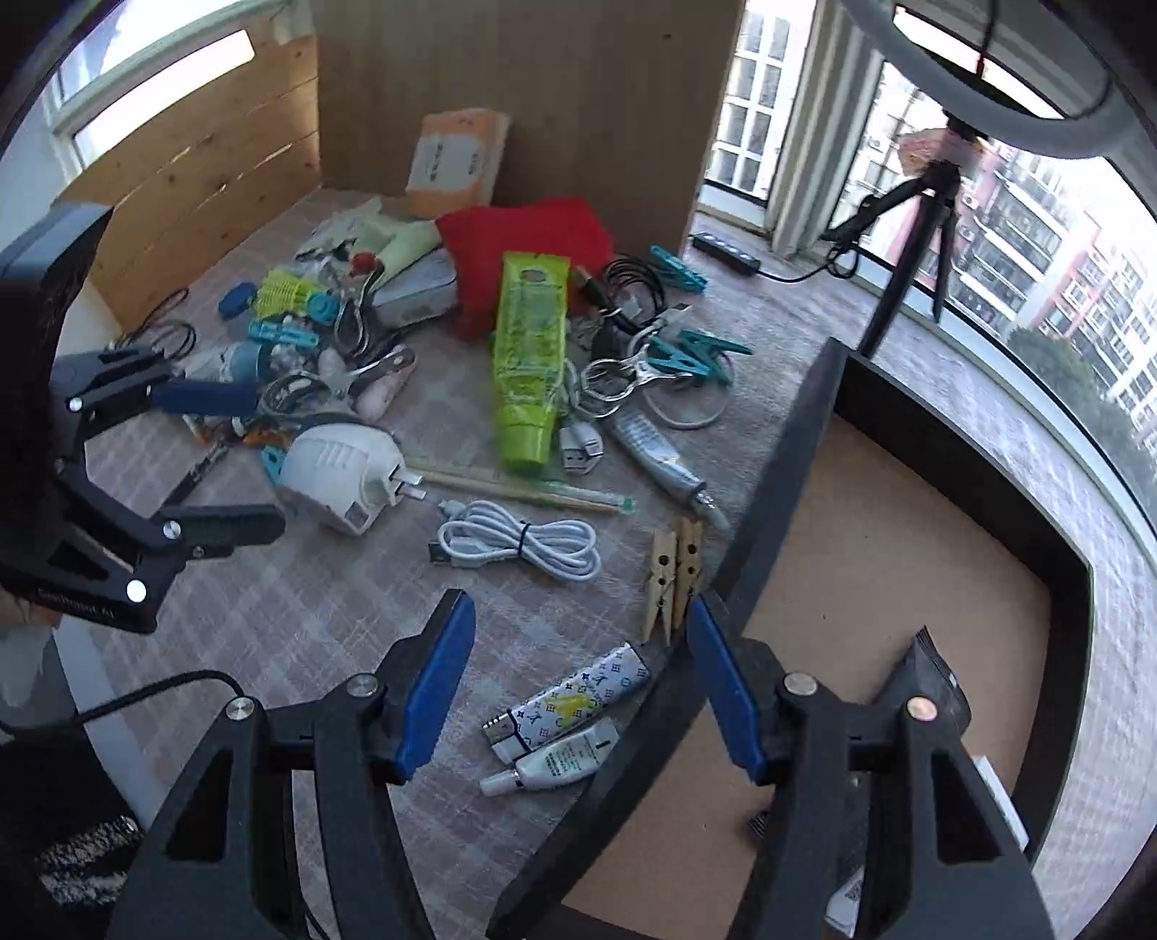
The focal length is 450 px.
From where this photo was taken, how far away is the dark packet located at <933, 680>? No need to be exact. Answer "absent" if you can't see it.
18 centimeters.
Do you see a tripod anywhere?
Yes.
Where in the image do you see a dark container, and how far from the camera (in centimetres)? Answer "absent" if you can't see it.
<789, 463>, 19 centimeters
